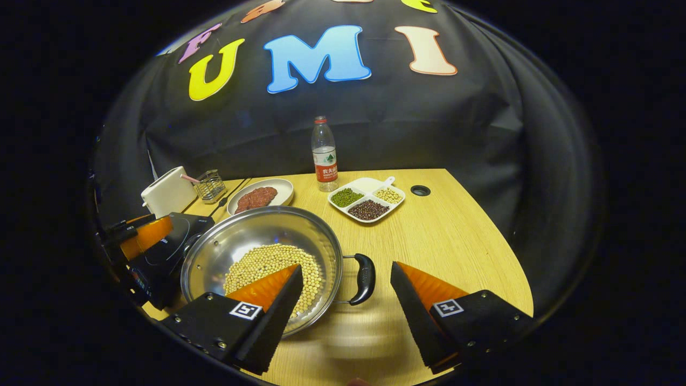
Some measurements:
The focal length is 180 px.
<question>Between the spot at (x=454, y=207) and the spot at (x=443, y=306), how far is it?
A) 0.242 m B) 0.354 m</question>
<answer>B) 0.354 m</answer>
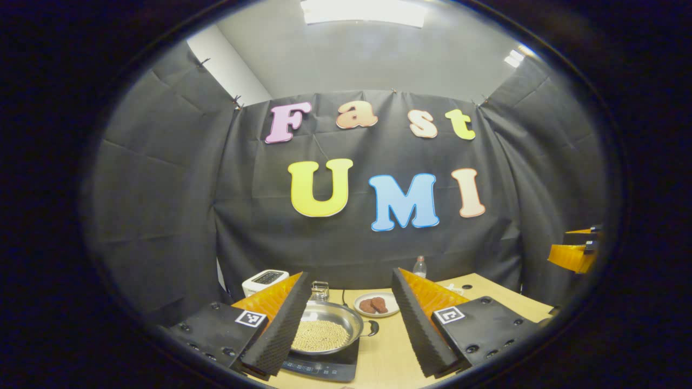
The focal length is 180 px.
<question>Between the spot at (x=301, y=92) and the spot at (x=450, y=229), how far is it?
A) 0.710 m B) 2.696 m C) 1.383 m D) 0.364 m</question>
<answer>B) 2.696 m</answer>
